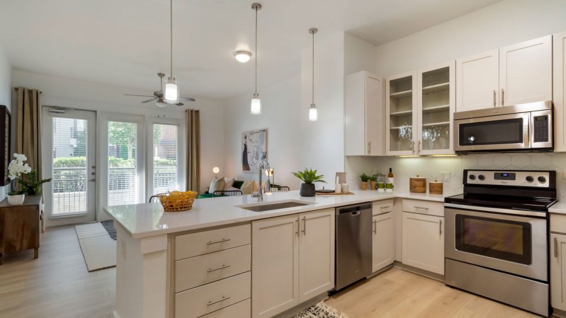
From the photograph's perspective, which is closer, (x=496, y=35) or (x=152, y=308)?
(x=152, y=308)

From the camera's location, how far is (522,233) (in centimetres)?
221

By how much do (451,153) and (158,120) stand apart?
586 cm

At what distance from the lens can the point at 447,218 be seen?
8.65 ft

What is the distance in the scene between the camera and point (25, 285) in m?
2.73

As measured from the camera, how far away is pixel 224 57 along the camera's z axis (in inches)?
167

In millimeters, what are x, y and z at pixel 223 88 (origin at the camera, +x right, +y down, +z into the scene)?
(-1330, -1565, 6109)

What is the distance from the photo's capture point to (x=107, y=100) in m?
5.70

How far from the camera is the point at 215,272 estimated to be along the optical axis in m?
1.68

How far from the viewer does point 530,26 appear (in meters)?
2.62

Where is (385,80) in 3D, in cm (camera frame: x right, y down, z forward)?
(130, -99, 347)

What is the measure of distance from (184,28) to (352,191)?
9.22 feet

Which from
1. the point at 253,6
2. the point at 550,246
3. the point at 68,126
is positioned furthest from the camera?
the point at 68,126

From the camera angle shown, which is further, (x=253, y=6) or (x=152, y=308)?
(x=253, y=6)

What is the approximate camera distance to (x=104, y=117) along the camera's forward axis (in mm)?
5664

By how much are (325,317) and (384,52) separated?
10.9 ft

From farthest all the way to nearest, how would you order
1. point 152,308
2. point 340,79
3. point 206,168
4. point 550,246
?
point 206,168 > point 340,79 > point 550,246 > point 152,308

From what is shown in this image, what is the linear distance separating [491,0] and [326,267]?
3.09 m

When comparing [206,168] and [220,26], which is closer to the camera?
[220,26]

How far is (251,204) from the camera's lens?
2.29m

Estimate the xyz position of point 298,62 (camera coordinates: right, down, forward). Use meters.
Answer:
(0.25, -1.56, 4.41)

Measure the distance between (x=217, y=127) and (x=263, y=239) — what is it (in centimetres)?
572

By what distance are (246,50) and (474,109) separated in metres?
2.91
